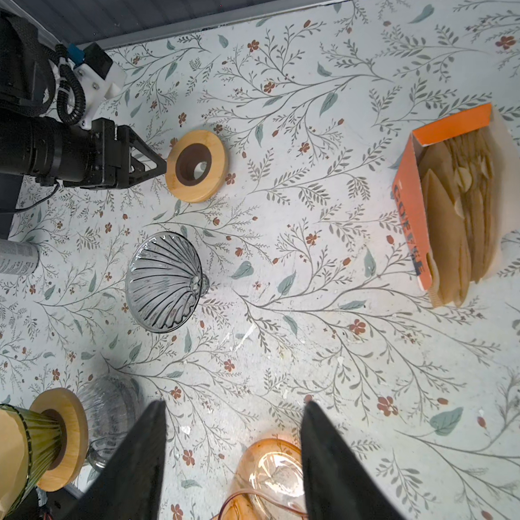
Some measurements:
Along the camera's left-right direction, which way would the coffee filters have to move to get closer to the green dripper: left or right?
left

Would a leftward swipe starting at the coffee filters, as seen by the camera, head toward the green dripper?
yes

Reading the photo as a north-up map, which of the coffee filters or the green dripper would you reach first when walking in from its southern edge?
the green dripper

